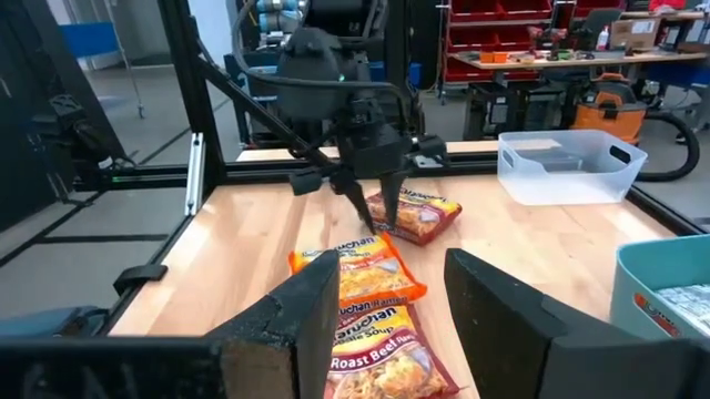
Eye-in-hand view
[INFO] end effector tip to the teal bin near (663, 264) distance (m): 0.387
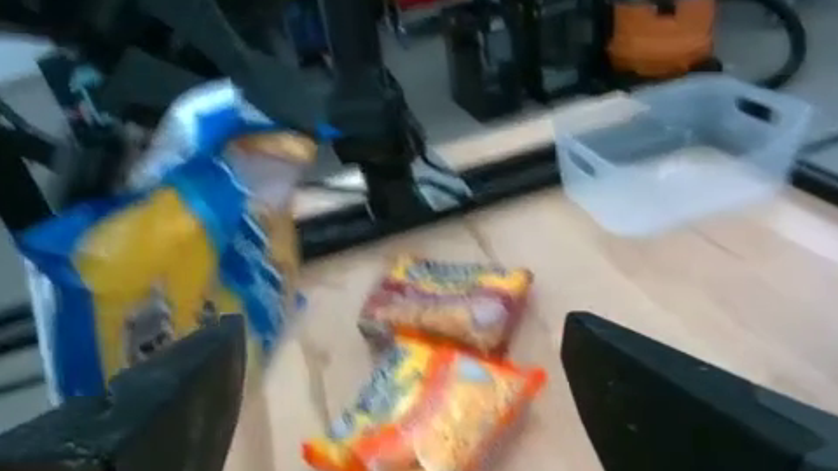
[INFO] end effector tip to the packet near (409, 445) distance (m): 0.272
